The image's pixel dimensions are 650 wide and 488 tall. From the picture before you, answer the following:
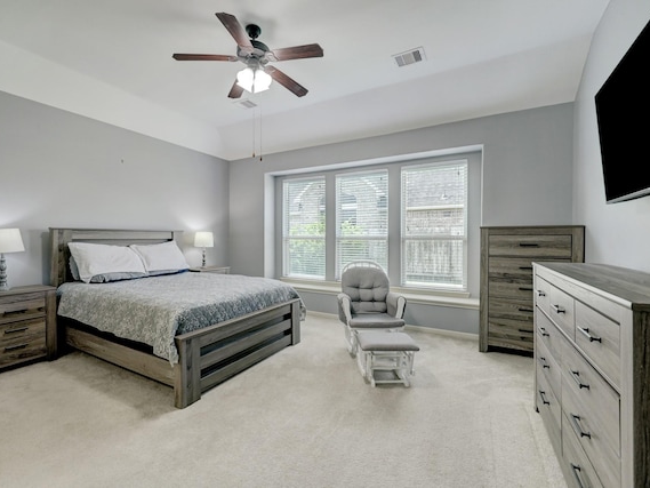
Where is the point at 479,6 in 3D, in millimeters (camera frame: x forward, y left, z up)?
(2401, -1220, 1886)

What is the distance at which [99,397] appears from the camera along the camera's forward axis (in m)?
2.35

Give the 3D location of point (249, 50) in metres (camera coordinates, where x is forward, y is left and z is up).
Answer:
(2.44, 0.63, 1.59)

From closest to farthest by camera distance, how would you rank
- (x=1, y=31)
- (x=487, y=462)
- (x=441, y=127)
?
(x=487, y=462) → (x=1, y=31) → (x=441, y=127)

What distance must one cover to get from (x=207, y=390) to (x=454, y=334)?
301cm

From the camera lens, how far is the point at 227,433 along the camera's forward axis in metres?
1.94

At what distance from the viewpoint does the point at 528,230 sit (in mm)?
3183

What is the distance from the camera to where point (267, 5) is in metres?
2.37

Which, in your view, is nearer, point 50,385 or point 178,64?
point 50,385

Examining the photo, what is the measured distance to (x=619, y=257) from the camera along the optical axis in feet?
6.71

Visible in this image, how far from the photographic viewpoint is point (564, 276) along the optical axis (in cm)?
150

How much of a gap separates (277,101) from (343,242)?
2384 mm

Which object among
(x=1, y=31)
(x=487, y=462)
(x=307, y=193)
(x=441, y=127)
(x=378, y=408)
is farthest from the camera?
(x=307, y=193)

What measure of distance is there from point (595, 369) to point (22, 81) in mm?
5135

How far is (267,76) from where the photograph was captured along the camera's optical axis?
8.66 ft

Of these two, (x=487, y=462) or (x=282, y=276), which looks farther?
(x=282, y=276)

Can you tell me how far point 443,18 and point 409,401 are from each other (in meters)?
3.15

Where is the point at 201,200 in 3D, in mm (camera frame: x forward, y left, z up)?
(5229, 2200, 772)

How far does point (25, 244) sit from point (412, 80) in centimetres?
478

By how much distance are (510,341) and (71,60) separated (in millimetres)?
5617

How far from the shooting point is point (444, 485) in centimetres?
156

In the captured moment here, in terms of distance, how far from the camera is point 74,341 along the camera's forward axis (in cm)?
306
